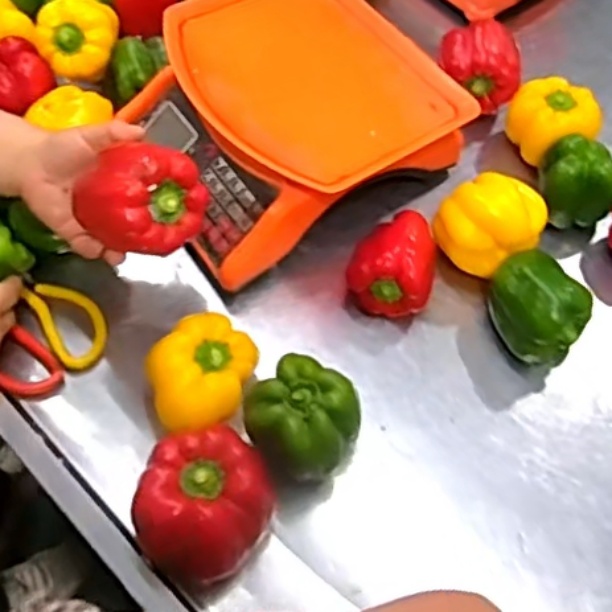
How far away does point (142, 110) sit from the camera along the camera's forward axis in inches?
29.59

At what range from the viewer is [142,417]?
0.646 m

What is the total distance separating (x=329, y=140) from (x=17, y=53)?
35.3 cm

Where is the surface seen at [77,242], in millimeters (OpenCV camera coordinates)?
(-192, -58, 634)

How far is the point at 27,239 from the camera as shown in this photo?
0.710m

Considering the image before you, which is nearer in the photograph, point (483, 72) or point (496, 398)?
point (496, 398)

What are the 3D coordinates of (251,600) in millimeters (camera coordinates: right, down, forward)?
(-37, 211, 576)

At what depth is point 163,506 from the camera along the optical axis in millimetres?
536

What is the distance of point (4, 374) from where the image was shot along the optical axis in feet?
2.154

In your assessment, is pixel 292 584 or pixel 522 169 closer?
pixel 292 584

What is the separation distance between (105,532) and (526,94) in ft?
1.891

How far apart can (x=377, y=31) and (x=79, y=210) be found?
1.197ft

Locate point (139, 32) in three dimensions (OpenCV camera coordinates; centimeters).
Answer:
(-18.9, -31.5, 81.7)

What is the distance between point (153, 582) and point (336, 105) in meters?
0.435

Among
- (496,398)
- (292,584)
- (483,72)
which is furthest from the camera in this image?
(483,72)

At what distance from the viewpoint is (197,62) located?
0.706 metres

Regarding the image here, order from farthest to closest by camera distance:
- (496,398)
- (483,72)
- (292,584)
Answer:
1. (483,72)
2. (496,398)
3. (292,584)

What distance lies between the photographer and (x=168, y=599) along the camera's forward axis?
22.06 inches

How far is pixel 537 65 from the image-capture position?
2.969ft

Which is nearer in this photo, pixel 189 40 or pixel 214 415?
pixel 214 415

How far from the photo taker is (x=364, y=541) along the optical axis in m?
0.611

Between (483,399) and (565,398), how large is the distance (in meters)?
0.075

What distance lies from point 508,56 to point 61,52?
47.4cm
